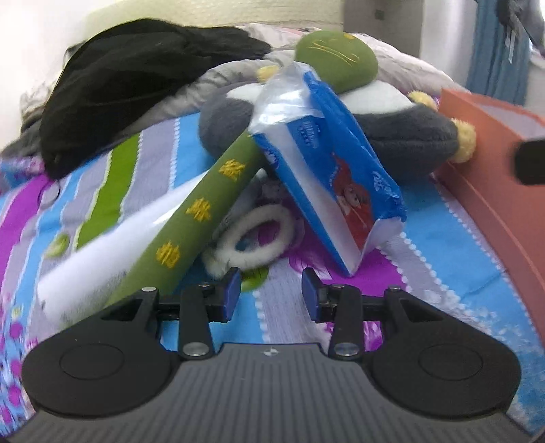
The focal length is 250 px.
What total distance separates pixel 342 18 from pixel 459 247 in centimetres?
197.3

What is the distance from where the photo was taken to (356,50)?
23.4cm

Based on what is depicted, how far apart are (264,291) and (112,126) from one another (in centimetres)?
36.9

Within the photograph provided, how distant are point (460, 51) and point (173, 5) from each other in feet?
7.313

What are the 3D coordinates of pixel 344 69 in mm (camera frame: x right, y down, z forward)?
(75, -151, 226)

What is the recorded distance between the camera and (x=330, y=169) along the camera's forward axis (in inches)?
6.92

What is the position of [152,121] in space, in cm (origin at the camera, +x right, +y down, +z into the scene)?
(-20.8, -16.1, 38.6)

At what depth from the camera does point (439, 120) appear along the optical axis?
207mm

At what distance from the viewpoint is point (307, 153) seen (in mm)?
173

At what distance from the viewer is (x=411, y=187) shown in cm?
26.9

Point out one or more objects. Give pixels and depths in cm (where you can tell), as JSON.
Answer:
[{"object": "heaped garment", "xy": [136, 78], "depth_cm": 32.7}, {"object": "green plush stick", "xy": [204, 204], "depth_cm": 16.7}, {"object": "fluffy ring", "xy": [255, 239]}, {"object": "bedsheet", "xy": [443, 239], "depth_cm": 21.7}, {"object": "tissue pack", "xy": [327, 177], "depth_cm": 18.1}]

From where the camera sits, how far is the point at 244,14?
1.288 metres

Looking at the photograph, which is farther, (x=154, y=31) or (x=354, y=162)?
(x=154, y=31)

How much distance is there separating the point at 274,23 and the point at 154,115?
1515 mm

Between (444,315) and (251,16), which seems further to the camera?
(251,16)

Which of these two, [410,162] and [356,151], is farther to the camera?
[410,162]

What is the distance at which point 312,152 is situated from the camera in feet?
0.565

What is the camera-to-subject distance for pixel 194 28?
63.3 cm
